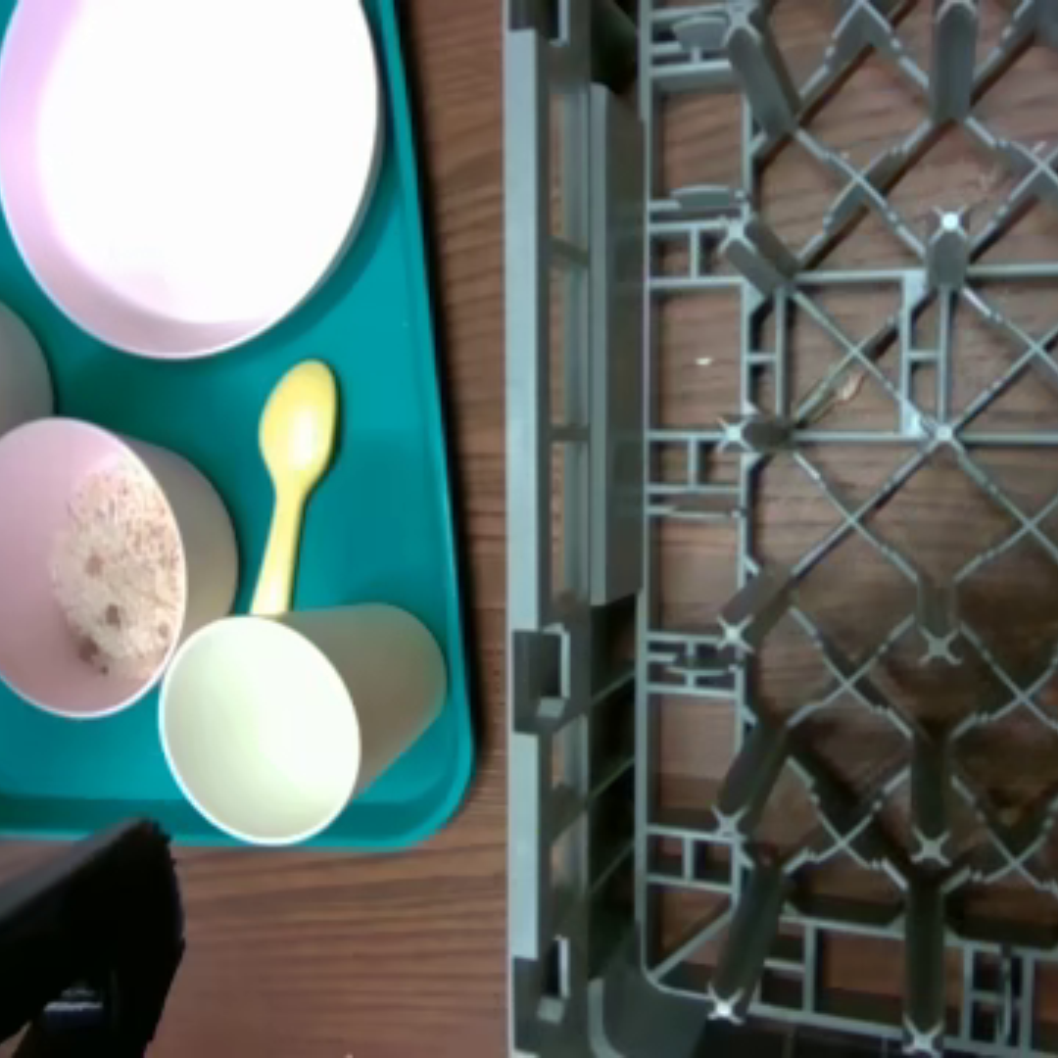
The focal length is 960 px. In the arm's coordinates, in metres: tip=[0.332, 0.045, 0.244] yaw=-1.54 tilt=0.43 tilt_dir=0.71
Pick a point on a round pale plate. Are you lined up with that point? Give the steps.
Round pale plate: pixel (186, 107)
Spot straight below the gripper: (829, 562)
Gap right in the image ≈ -0.266 m
Gap up in the image ≈ 0.178 m
Image right, in the arm's axes = (cos(yaw), sin(yaw)) = (cos(-1.54), sin(-1.54)) = (0.031, -1.000)
Image up, in the arm's axes = (-sin(yaw), cos(yaw)) = (1.000, 0.031)
Move = gap right × image right + gap up × image up = -0.266 × (0.031, -1.000) + 0.178 × (1.000, 0.031) = (0.170, 0.272) m
Goal = tip + move = (0.332, 0.045) + (0.170, 0.272) = (0.502, 0.317) m
Length of the move = √(0.170² + 0.272²) = 0.321 m
Lined up (within 0.02 m)? 0.321 ≥ 0.02, so no
